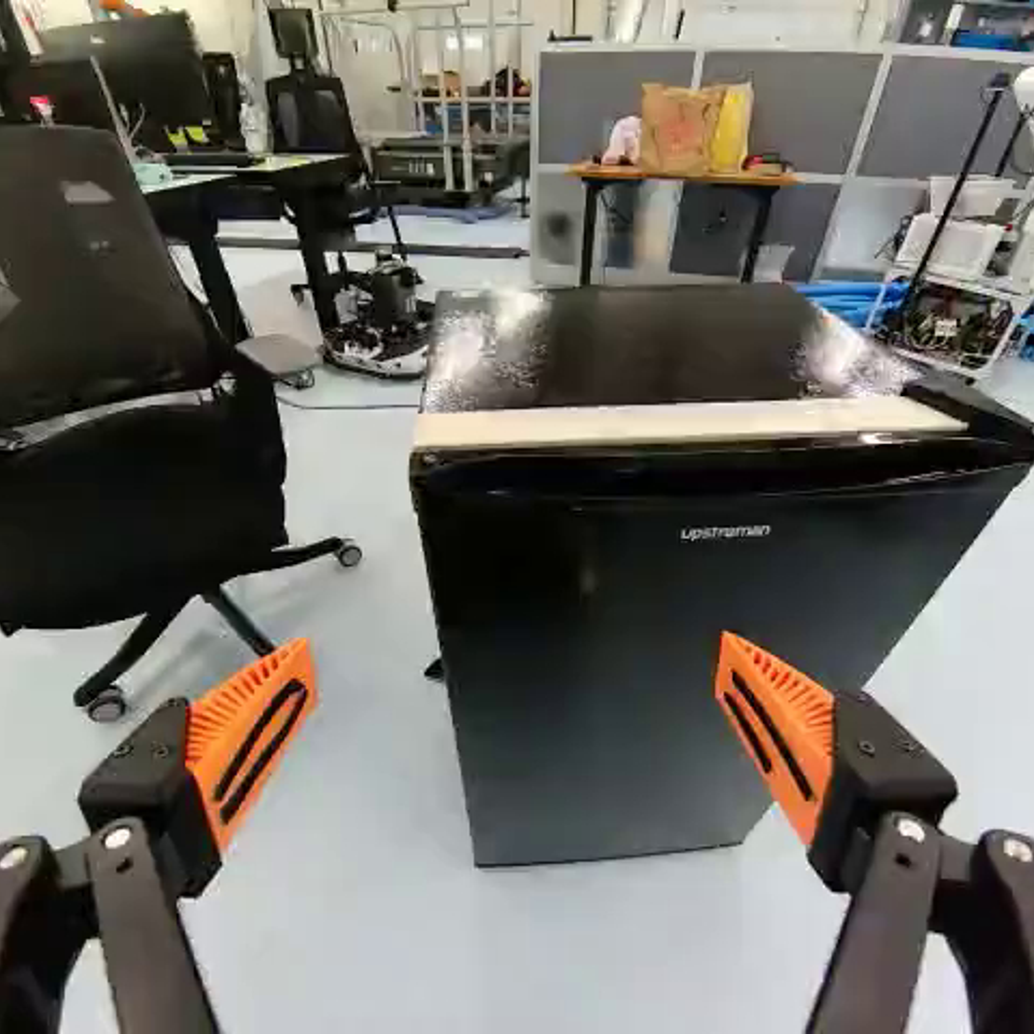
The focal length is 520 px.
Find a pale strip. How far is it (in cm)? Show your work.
Pixel: (668, 423)
Opposite edges: (414, 433), (943, 415)
Size in the image = √((943 − 414)² + (433 − 415)²) = 529 px
True size ≈ 41.3 cm
Distance = focal length × true size ÷ size in the image = 520 × 41.3 ÷ 529 = 40.6 cm
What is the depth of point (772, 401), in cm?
41.7
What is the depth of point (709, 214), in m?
2.817
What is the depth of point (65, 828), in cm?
92.8
